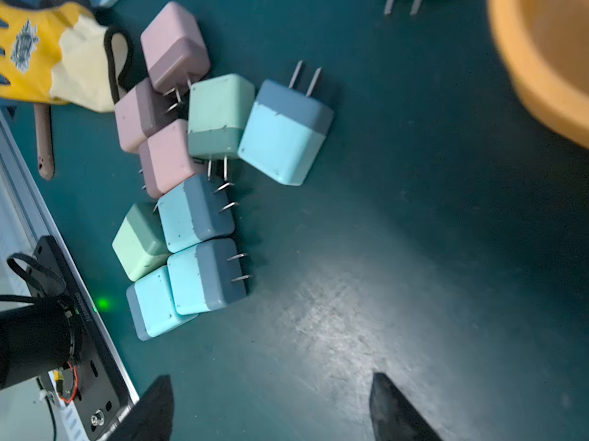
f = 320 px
Along the viewing direction, how far away is the yellow glove? 28.0 centimeters
Quick one: in the hand's frame, is the yellow glove up or down from the tool line, and how far? up 8.1 centimeters
Left/right offset of the yellow glove with respect to the end effector? left 18.5 centimeters
